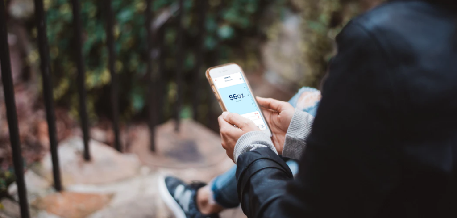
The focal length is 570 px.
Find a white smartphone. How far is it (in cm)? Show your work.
Position in the image: (235, 93)
Opposite edges: (213, 66), (270, 135)
Span in the image = √((270 − 213)² + (135 − 66)²) = 89 px
Actual span ≈ 13.6 cm
Depth = focal length × actual span / span in the image = 570 × 13.6 / 89 = 87.1 cm
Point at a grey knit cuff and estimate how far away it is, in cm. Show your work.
Position in the image: (297, 135)
Opposite edges: (290, 157), (305, 112)
Span in the image = √((305 − 290)² + (157 − 112)²) = 47 px
Actual span ≈ 7.1 cm
Depth = focal length × actual span / span in the image = 570 × 7.1 / 47 = 86.1 cm
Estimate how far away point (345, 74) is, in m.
0.637
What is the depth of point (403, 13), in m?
0.630
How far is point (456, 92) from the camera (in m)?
0.621
